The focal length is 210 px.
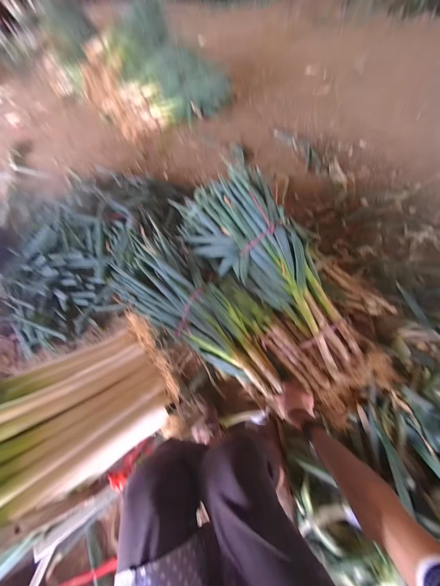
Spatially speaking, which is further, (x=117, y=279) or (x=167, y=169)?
(x=167, y=169)

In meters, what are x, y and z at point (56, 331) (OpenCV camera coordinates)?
(-0.732, 0.173, 0.922)

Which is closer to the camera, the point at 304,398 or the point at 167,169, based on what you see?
the point at 304,398

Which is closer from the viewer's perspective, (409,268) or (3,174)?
(409,268)

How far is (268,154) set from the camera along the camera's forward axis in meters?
1.65

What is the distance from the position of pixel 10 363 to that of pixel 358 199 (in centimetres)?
197.1

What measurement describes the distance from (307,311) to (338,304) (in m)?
0.20

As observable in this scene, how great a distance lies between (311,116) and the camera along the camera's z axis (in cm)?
198.3

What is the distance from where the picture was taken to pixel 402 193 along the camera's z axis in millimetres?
1241

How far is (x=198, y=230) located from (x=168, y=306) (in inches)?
14.02

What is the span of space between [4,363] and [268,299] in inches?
44.71

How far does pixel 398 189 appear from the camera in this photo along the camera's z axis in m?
1.27

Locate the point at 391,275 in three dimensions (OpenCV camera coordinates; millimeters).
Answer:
(768, -81, 922)

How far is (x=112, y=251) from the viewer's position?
104.4 cm

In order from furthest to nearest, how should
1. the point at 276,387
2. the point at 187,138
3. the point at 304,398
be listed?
the point at 187,138 > the point at 276,387 > the point at 304,398

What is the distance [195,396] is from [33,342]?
784 mm

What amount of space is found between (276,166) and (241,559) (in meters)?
1.84

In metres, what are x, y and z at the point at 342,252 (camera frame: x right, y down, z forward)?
(0.639, -0.213, 1.075)

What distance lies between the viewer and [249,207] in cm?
80.4

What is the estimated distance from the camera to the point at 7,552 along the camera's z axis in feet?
1.28

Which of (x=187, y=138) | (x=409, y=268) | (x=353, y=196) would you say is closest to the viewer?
(x=409, y=268)

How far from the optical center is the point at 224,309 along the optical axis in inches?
31.28

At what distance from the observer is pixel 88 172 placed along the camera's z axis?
5.372 feet
